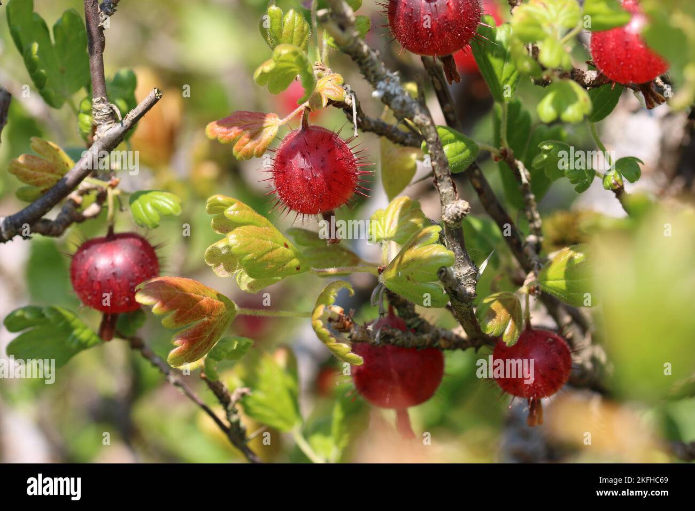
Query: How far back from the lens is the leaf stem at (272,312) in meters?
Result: around 0.154 metres
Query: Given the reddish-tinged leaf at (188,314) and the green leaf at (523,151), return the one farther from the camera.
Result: the green leaf
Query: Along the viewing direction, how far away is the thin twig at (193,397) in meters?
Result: around 0.177 metres
